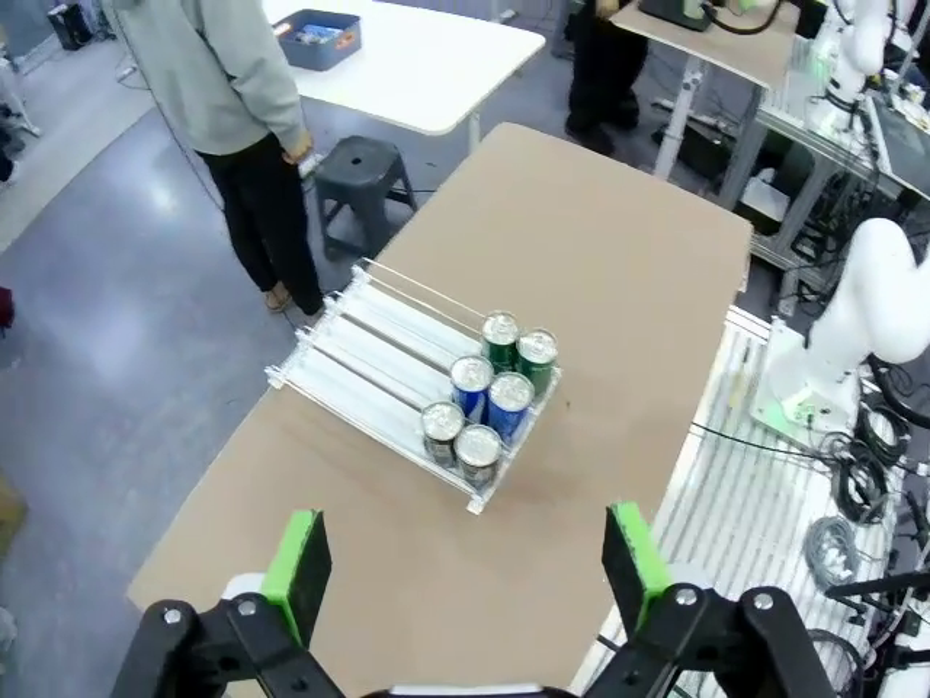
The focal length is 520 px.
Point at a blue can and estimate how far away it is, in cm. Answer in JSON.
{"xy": [512, 393], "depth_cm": 62.2}
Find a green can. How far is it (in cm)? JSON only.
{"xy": [538, 349], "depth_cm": 65.1}
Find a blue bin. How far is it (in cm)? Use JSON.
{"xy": [317, 54], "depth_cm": 121.6}
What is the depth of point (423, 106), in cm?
114.9
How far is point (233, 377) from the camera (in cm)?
180.1
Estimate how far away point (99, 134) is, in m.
2.643
